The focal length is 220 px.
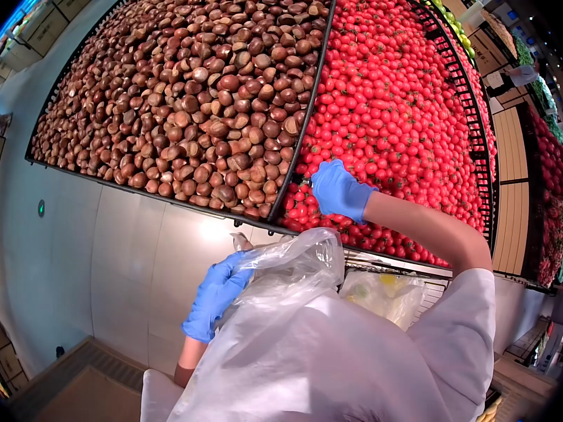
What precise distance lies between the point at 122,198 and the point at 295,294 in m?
1.437

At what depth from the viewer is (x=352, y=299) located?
71.6 cm

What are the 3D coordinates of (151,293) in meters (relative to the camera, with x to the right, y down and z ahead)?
(-0.904, 0.580, 1.236)

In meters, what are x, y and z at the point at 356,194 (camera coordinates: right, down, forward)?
(0.111, -0.025, 0.305)

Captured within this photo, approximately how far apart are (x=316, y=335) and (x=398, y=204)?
0.204 metres

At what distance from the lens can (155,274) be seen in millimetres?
1250

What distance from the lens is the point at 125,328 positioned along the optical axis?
1112 millimetres

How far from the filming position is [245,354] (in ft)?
0.709

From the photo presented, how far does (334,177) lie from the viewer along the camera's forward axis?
1.153ft

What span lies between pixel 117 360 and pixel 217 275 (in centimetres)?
176.0

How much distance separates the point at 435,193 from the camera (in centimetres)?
41.0

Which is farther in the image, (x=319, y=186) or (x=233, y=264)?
(x=319, y=186)

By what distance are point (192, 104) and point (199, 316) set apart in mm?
361

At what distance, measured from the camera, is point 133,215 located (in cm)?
123.0

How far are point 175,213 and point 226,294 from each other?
1235 mm

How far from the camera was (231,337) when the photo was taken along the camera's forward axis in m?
0.257

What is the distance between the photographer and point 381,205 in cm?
28.0

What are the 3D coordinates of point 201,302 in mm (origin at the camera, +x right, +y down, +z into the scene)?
(-116, 134, 280)

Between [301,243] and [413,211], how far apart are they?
6.82 inches
